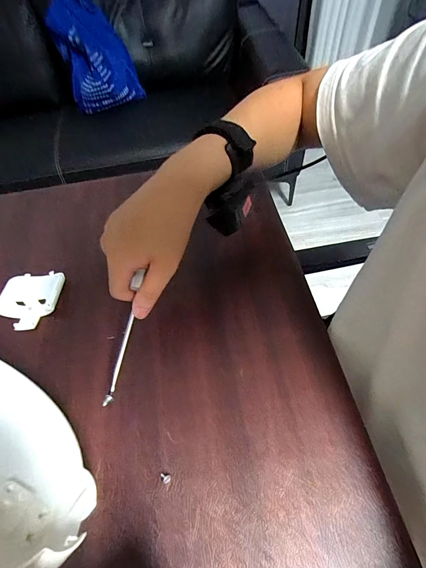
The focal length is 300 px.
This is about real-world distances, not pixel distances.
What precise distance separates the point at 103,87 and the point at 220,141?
1252 mm

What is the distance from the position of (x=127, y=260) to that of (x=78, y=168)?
3.813ft

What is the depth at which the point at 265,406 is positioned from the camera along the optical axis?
28.0 cm

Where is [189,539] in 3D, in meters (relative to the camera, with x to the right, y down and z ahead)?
(-0.019, 0.202, 0.221)

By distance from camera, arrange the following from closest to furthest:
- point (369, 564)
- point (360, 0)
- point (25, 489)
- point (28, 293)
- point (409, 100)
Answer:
point (25, 489) < point (369, 564) < point (409, 100) < point (28, 293) < point (360, 0)

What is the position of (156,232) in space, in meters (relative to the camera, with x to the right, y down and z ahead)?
(-0.047, -0.041, 0.253)

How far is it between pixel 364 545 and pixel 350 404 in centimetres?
10.8

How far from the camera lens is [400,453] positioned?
0.891 ft

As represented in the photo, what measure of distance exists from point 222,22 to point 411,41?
4.841 feet

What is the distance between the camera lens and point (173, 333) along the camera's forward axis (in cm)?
33.0

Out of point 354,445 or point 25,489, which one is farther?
point 354,445

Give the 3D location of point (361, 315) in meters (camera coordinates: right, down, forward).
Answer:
(0.146, 0.032, 0.302)

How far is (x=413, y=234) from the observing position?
24.0 centimetres

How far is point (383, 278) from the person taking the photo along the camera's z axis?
27.0 cm

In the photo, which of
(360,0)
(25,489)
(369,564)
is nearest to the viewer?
(25,489)

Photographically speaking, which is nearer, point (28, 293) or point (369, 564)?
point (369, 564)

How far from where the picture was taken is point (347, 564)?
0.207m

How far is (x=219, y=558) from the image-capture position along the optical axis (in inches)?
8.36

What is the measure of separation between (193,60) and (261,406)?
5.425 ft

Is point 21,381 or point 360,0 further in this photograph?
point 360,0

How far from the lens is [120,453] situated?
26.1cm

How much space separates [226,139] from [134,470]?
1.009 ft

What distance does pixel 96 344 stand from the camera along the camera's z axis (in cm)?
33.7
